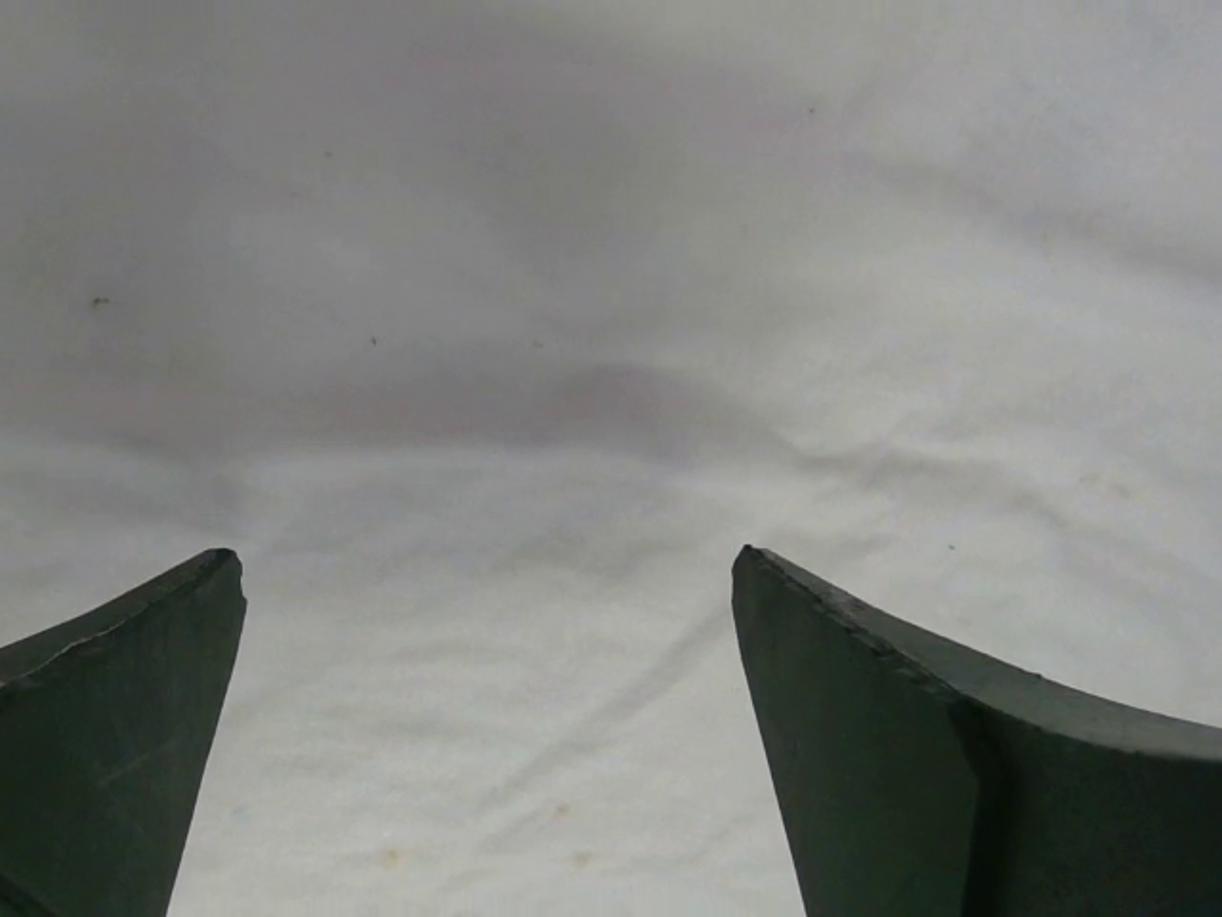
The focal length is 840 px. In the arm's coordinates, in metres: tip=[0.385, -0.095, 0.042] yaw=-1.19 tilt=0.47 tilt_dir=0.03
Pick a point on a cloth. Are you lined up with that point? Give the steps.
Cloth: pixel (480, 306)
Spot straight below the gripper: (471, 517)
Error right in the image ≈ 0.002 m
Error up in the image ≈ 0.043 m
Image right, in the arm's axes = (cos(yaw), sin(yaw)) = (cos(-1.19), sin(-1.19)) = (0.372, -0.928)
Image up, in the arm's axes = (-sin(yaw), cos(yaw)) = (0.928, 0.372)
Move = error right × image right + error up × image up = 0.002 × (0.372, -0.928) + 0.043 × (0.928, 0.372) = (0.041, 0.014) m
Goal = tip + move = (0.385, -0.095) + (0.041, 0.014) = (0.426, -0.081) m
Distance to move = √(0.041² + 0.014²) = 0.043 m
Lined up (within 0.02 m)? 0.043 ≥ 0.02, so no
